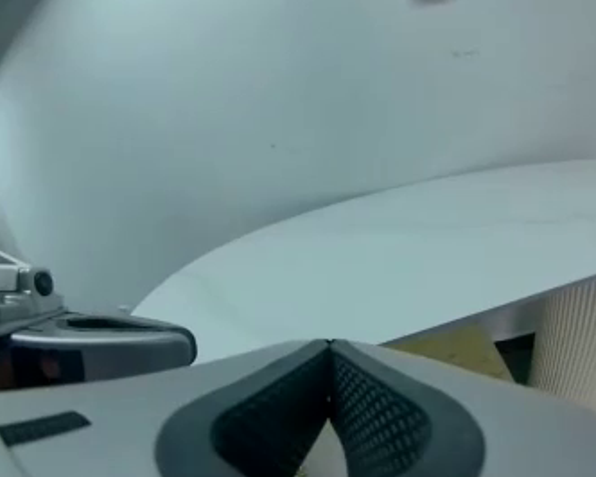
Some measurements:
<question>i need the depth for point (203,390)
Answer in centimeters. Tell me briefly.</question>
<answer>Relative to the camera, point (203,390) sits at a depth of 7.6 cm.</answer>
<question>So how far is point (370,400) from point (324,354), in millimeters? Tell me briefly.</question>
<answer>The estimated distance from point (324,354) to point (370,400) is 27 mm.</answer>
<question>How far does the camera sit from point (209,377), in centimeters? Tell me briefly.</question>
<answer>From the lens, point (209,377) is about 8.3 cm away.</answer>
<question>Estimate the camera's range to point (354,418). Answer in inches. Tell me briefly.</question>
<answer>Seen from the camera, point (354,418) lies at a depth of 3.5 in.</answer>
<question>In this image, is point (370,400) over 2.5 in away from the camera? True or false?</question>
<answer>True</answer>
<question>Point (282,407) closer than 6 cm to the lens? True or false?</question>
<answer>False</answer>
